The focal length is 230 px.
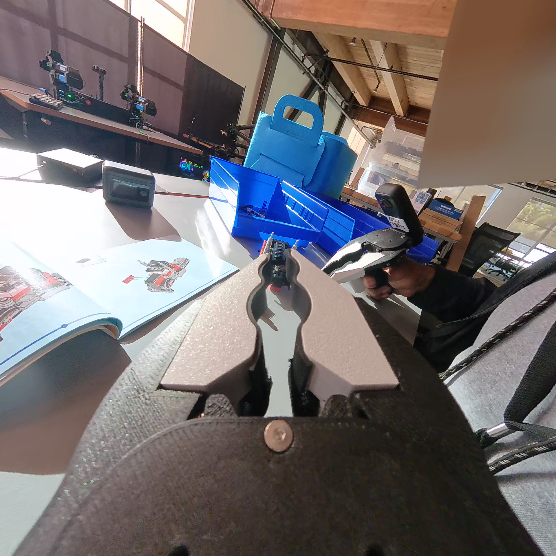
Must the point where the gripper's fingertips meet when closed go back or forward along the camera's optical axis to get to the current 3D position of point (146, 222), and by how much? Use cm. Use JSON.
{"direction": "forward", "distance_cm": 23.4}

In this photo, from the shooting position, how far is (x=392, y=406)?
0.059 metres

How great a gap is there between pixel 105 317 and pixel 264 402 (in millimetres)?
135

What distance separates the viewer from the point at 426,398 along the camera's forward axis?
0.061 m

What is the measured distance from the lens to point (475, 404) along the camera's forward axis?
0.208 meters

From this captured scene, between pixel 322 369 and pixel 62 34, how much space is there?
13.447 feet

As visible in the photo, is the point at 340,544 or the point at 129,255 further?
the point at 129,255

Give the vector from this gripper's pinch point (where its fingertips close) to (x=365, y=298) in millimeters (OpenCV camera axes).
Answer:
(163, 55, 282)

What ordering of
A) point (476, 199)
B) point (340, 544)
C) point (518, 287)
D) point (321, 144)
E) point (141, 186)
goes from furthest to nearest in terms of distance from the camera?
point (476, 199), point (321, 144), point (141, 186), point (518, 287), point (340, 544)

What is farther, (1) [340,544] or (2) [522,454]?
(2) [522,454]

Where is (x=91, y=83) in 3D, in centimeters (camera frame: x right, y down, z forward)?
(-219.2, -228.4, 274.4)

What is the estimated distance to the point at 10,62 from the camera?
7.198 ft

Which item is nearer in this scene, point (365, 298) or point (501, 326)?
point (501, 326)

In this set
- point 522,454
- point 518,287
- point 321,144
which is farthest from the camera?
point 321,144

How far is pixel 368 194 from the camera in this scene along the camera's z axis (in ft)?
5.732

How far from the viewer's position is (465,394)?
0.738 ft

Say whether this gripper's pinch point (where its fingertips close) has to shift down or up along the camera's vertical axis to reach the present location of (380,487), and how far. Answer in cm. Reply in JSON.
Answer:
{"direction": "down", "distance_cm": 5.5}

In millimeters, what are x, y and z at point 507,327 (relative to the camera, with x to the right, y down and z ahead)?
(216, 46, 220)

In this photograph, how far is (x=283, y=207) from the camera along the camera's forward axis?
2.188 ft

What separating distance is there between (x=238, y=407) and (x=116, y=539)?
0.480 feet

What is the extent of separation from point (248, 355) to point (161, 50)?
4615mm

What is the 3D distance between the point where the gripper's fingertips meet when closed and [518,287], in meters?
0.306

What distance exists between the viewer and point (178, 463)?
4.6cm

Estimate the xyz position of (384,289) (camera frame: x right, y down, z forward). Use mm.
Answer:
(186, 20, 407)

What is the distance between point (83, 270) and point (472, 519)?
311mm

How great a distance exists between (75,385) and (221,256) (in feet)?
0.833

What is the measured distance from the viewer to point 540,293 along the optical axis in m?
0.224
